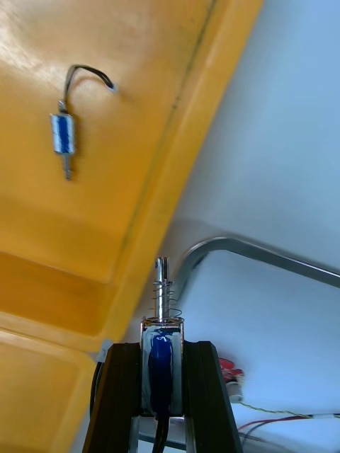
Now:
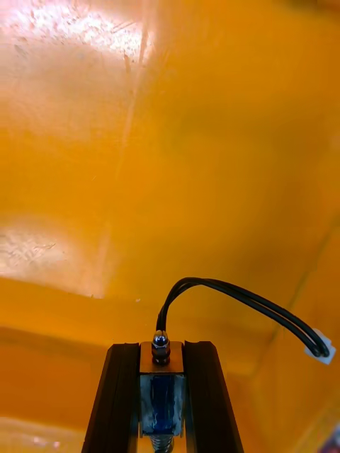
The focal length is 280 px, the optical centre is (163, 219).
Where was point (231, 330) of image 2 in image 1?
[85, 230]
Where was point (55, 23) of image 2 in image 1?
out of view
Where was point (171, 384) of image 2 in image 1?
moved
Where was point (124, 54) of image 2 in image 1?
out of view
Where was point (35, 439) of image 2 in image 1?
out of view
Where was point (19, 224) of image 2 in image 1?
out of view
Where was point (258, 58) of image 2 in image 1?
out of view
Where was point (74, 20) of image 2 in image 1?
out of view
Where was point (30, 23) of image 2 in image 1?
out of view
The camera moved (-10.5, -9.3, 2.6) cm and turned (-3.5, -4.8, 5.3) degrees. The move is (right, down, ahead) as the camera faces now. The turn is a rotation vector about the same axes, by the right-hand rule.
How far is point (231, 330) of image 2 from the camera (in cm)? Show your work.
Match in image 1: (85, 230)
Lens distortion: small
Corrected for the turn = (85, 230) rotated by (3.5, 4.8, -5.3) degrees = (110, 219)
Disparity in x = 110 - 231 = -121 px
Pixels from centre = 110 - 163 = -53 px
Depth = (focal length * move right - pixels from centre * move ahead) / disparity = (280 * (-10.5) - (-53) * 2.6) / (-121) = (-2940 - (-137.8)) / (-121) = -2802.2 / (-121) = 23.2 cm
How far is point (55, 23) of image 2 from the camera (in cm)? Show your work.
Match in image 1: out of view, so can't triangulate
Depth by eye ~ 14.9 cm
